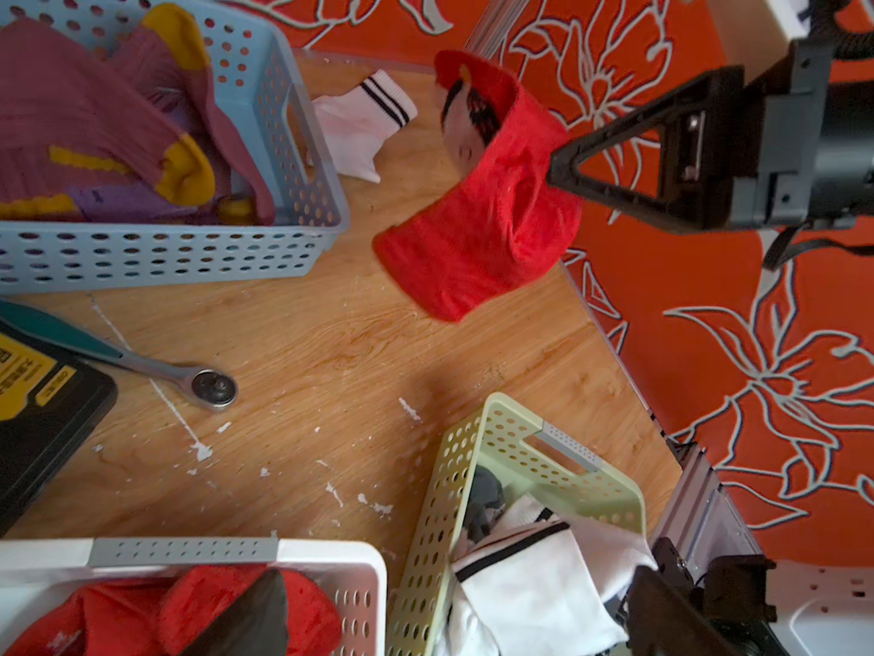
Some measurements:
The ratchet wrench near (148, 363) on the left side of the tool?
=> Yes
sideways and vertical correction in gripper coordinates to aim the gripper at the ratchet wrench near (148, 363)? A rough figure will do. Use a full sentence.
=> In gripper coordinates, pointing the fingers straight at the ratchet wrench near (148, 363) calls for a shift of 21 cm to the left and 5 cm down.
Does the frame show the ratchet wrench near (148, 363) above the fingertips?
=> Yes.
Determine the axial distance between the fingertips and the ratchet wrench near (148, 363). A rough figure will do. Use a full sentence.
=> Measured along the approach axis, the fingertips are short of the ratchet wrench near (148, 363) by 19 cm.
